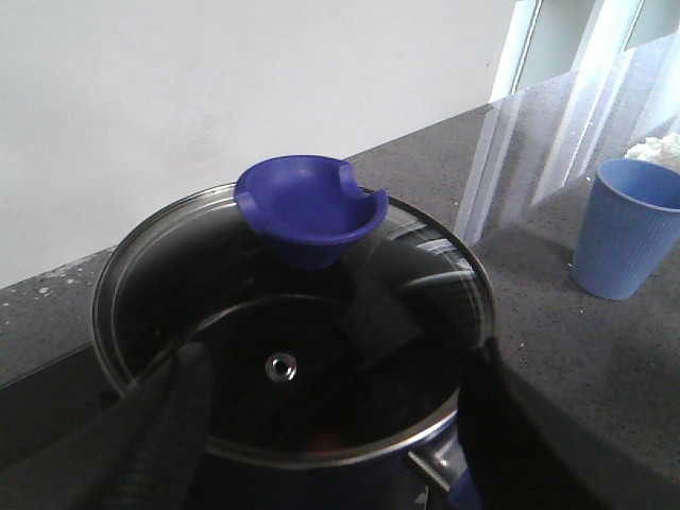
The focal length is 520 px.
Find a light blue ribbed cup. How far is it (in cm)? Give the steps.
Location: (631, 220)
Edge pixels: (611, 299), (650, 163)
Span in pixels = √((650 − 611)² + (299 − 163)²) = 141 px
Actual span ≈ 12.1 cm
Depth = focal length × actual span / span in pixels = 520 × 12.1 / 141 = 44.6 cm
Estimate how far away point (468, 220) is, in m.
0.54
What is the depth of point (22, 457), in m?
0.31
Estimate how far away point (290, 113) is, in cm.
53.3
